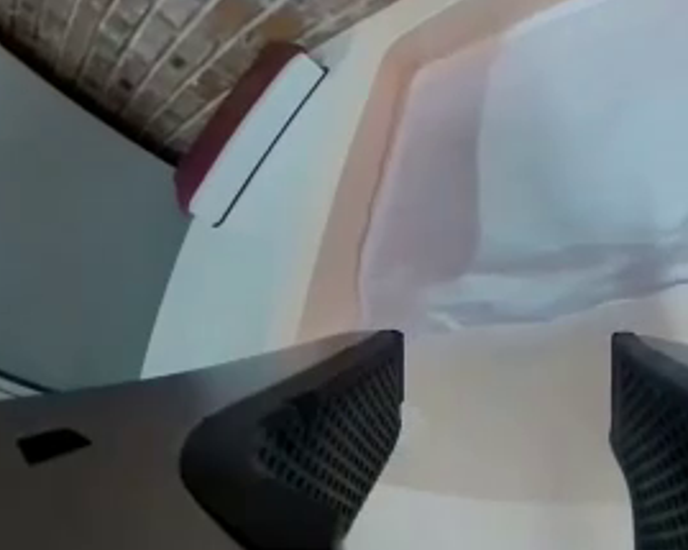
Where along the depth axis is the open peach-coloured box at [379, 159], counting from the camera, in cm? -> 27.8 cm
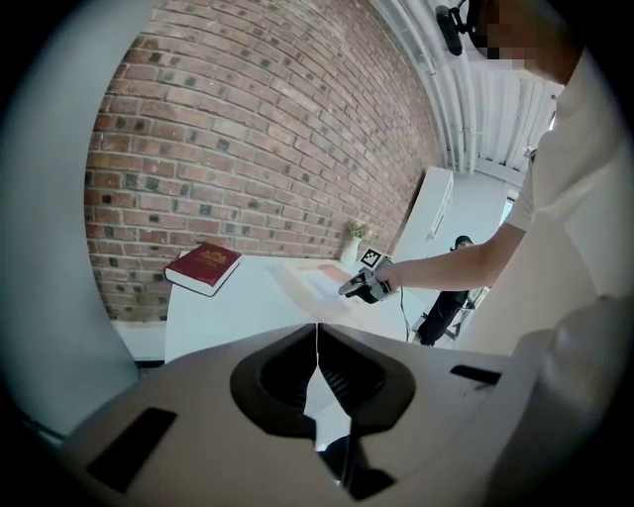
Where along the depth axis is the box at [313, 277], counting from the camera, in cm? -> 69.7 cm
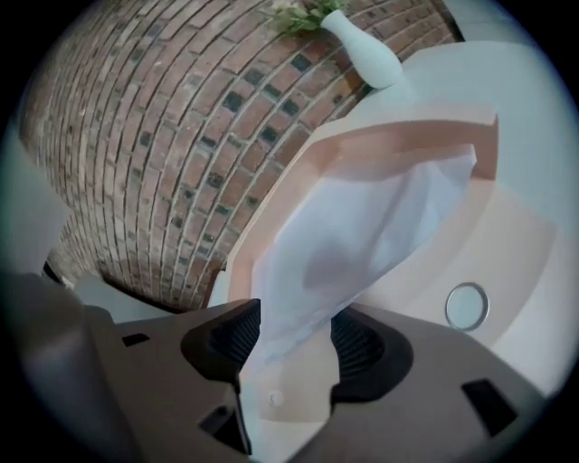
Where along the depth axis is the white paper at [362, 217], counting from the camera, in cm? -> 13.8 cm
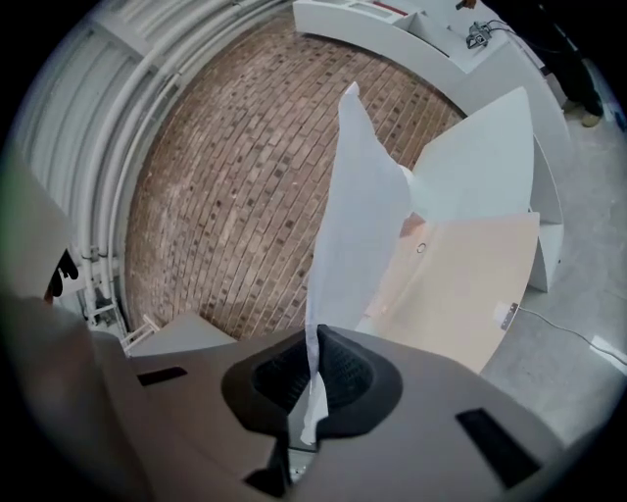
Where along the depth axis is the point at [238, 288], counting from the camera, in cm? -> 83.4 cm
